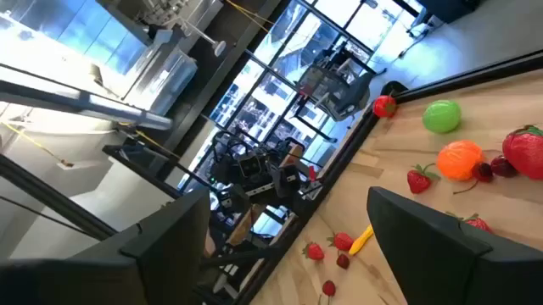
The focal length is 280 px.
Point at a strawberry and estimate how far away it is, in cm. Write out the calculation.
Position in the image: (314, 253)
Opposite edges: (306, 245), (320, 259)
Size in pixels = sqrt((320 - 306)**2 + (259 - 245)**2) = 20 px
Physical size ~ 4.0 cm
Distance = focal length * physical size / size in pixels = 280 * 4.0 / 20 = 56.0 cm
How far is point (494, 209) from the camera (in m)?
0.29
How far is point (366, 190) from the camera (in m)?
0.57
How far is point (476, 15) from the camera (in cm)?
291.6
